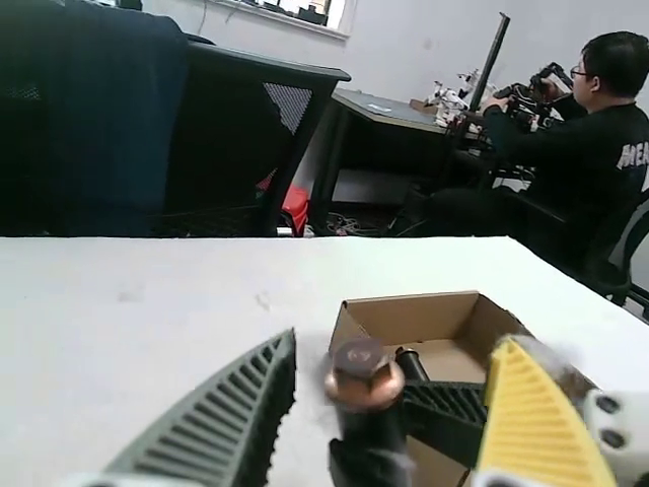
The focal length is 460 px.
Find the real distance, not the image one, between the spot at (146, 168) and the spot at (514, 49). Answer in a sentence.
The distance separating the spot at (146, 168) and the spot at (514, 49) is roughly 97.8 in.
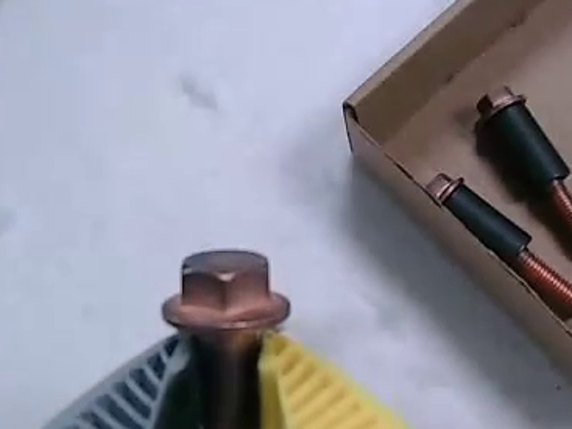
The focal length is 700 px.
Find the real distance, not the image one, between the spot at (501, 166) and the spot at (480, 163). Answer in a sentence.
The distance separating the spot at (501, 166) and the spot at (480, 163) is roughly 0.3 in.
